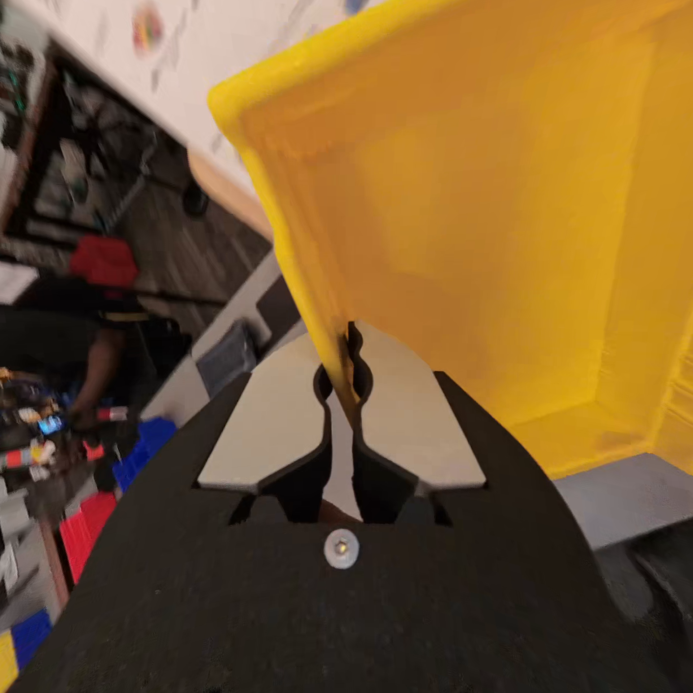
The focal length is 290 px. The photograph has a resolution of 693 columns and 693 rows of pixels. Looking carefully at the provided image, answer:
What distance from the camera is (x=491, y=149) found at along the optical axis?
15.7cm

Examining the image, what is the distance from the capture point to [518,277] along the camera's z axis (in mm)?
195

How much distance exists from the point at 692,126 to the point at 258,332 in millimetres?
676

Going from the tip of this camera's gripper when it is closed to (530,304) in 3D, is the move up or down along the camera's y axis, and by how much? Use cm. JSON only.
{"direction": "up", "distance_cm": 2.0}

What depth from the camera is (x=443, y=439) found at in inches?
2.87

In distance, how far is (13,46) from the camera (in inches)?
54.62

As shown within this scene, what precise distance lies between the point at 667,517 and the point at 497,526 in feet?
1.701

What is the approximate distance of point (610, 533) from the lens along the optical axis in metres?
0.392

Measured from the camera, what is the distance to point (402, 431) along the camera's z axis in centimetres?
7.5

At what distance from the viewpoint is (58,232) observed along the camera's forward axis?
102.34 inches

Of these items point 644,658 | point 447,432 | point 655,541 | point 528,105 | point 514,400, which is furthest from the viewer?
point 655,541

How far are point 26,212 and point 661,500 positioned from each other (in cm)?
296.0

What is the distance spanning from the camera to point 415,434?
0.074 meters

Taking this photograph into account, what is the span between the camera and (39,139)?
1.560 metres

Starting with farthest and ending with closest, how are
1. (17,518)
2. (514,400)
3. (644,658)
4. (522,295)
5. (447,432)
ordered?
(17,518)
(514,400)
(522,295)
(447,432)
(644,658)

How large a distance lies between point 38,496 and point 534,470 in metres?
4.596

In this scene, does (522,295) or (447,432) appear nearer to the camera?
(447,432)

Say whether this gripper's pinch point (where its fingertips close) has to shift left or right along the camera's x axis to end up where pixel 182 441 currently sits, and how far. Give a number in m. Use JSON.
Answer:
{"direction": "left", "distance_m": 0.039}

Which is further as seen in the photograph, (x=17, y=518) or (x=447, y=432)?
(x=17, y=518)

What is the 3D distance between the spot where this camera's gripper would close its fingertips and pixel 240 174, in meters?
0.315

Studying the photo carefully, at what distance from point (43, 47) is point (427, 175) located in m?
2.219

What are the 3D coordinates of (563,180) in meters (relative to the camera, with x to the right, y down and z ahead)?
(0.127, -0.097, 0.170)

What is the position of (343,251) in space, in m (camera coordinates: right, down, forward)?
(-0.002, -0.056, 0.172)

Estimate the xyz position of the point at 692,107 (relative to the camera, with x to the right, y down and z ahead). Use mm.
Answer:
(165, -114, 139)

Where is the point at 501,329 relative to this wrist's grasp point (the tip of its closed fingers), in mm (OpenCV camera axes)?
(115, -3, 70)

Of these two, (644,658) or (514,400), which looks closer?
(644,658)

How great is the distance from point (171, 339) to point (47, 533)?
995mm
